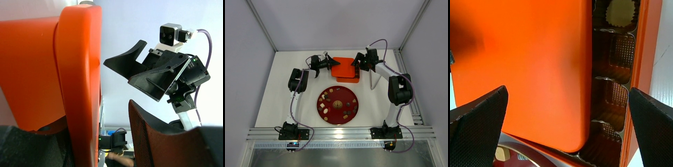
How far is the box seen at (567, 100) from my fingertips?
Answer:
Approximately 3.5cm.
